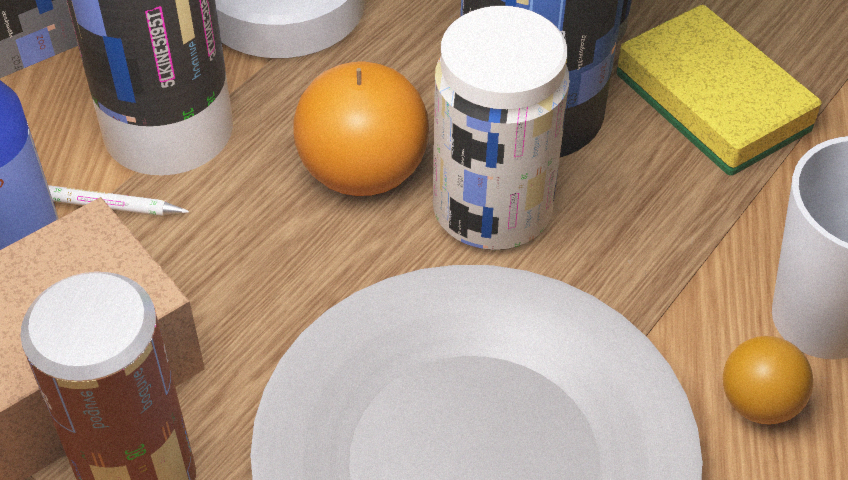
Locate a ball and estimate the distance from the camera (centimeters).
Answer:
(767, 380), 61.6 centimeters

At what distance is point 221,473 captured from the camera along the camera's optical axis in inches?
24.57

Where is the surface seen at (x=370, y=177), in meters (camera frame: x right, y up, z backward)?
(-0.029, 0.033, -0.697)

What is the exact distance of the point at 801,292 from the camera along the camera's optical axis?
0.638 m

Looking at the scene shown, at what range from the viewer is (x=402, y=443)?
0.630 metres

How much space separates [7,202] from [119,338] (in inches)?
6.77

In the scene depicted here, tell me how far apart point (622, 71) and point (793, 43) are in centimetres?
11.6

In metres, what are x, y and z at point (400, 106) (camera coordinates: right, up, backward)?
(-0.012, 0.071, -0.693)

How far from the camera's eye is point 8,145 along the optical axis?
2.055 feet

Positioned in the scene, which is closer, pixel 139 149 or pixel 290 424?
pixel 290 424

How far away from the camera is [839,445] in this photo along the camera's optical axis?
2.094 feet

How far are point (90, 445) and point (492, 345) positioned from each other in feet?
0.703

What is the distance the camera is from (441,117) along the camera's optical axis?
2.141ft

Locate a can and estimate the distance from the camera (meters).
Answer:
(107, 379), 0.506 meters

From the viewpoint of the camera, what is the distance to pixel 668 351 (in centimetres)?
67.3

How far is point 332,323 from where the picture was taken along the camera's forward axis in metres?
0.655

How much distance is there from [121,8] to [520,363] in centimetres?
26.6

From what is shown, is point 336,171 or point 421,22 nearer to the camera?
point 336,171

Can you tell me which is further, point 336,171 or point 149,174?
point 149,174
